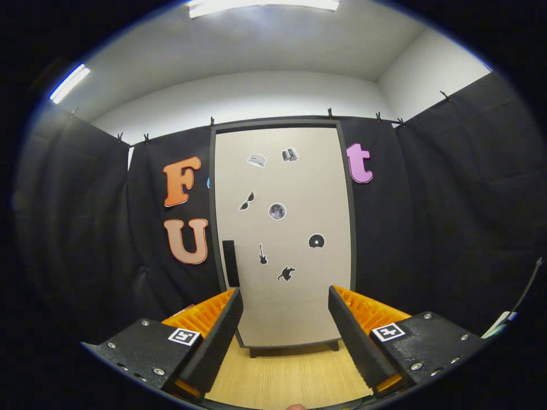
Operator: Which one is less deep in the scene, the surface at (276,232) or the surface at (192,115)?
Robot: surface at (276,232)
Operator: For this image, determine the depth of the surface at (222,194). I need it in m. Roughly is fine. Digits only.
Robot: 0.47
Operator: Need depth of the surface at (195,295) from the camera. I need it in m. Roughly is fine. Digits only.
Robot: 0.96
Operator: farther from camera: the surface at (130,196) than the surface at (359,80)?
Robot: No.
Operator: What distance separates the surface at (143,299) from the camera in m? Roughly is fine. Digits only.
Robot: 0.82
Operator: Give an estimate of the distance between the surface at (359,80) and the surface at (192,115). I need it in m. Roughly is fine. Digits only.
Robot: 1.62
